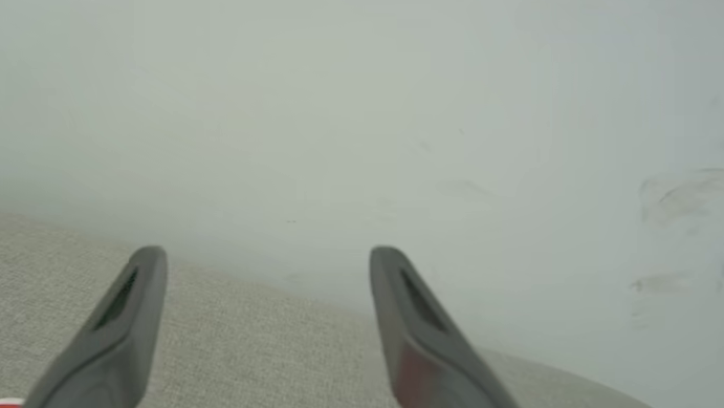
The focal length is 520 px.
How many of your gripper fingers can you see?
I can see two gripper fingers.
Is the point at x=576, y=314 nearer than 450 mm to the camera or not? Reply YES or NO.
NO
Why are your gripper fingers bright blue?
They aren't blue; they're grey.
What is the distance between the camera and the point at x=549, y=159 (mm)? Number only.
522
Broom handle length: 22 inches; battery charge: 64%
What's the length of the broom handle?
22 inches
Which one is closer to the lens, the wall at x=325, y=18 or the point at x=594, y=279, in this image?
wall at x=325, y=18
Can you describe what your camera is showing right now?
My two grey gripper fingers reach up from the bottom of the view, over a textured grey-beige surface. Behind it is a plain, pale surface with some scuffs and smudges, mostly on the right. A bit of something red and white just shows in the bottom left corner.
